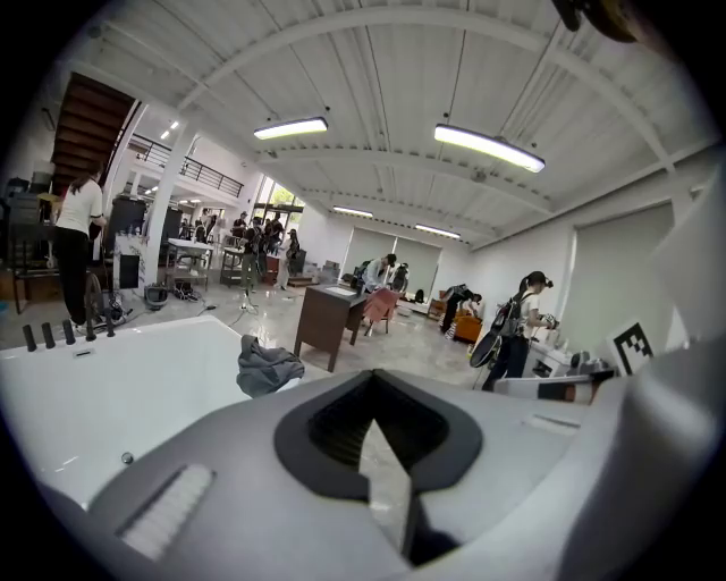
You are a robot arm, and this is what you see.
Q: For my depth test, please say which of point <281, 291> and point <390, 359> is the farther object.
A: point <281, 291>
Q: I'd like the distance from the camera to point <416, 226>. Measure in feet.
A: 13.5
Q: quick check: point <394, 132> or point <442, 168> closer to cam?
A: point <394, 132>
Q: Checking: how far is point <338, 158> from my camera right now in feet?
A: 7.4
